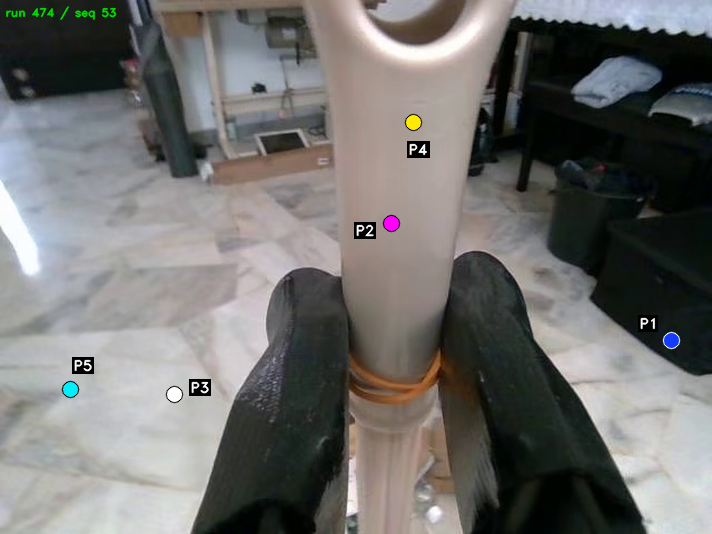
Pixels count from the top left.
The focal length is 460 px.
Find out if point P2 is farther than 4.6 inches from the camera No
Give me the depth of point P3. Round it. 40 inches
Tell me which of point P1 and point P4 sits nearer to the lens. Point P4
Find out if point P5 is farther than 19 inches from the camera Yes
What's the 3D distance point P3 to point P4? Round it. 43 inches
